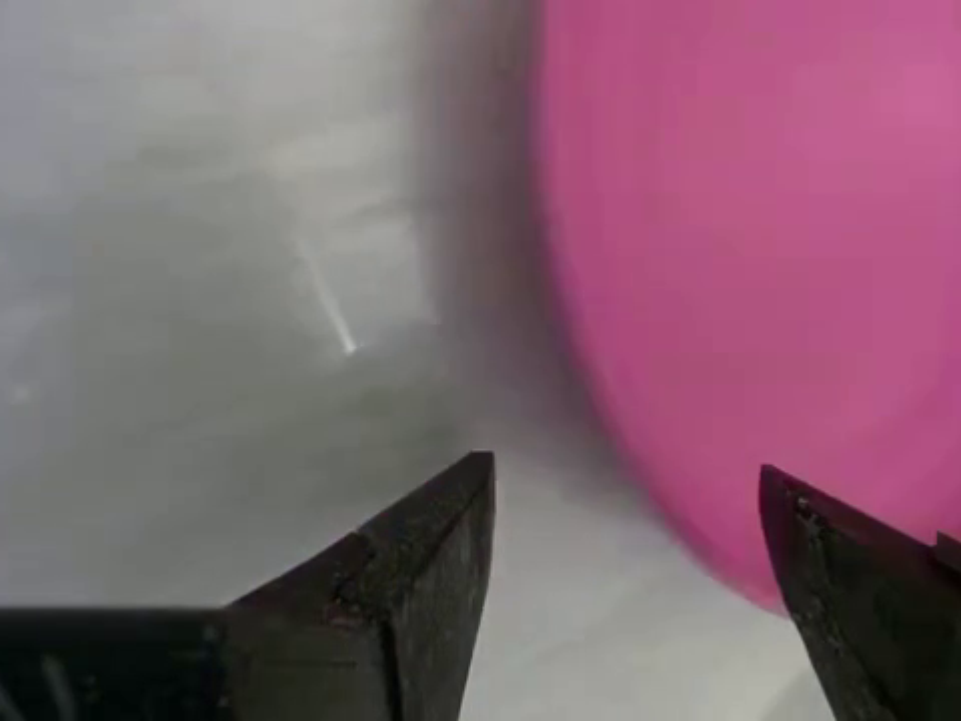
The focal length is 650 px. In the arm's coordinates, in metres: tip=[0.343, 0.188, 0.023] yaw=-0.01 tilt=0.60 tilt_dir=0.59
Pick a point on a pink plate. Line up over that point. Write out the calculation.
Pink plate: at (847, 171)
Going straight down, the gripper lands at: (537, 448)
Error right in the picture ≈ 0.085 m
Error up in the picture ≈ 0.066 m
Picture right, in the arm's axes = (cos(yaw), sin(yaw)) = (cos(-0.01), sin(-0.01)) = (1.000, -0.010)
Picture up, in the arm's axes = (-sin(yaw), cos(yaw)) = (0.010, 1.000)
Move = error right * picture right + error up * picture up = 0.085 * (1.000, -0.010) + 0.066 * (0.010, 1.000) = (0.086, 0.065) m
Target = tip + move = (0.343, 0.188) + (0.086, 0.065) = (0.429, 0.253) m
Distance to move = sqrt(0.086^2 + 0.065^2) = 0.108 m
Lined up already (within 0.02 m)? 0.108 >= 0.02, so no
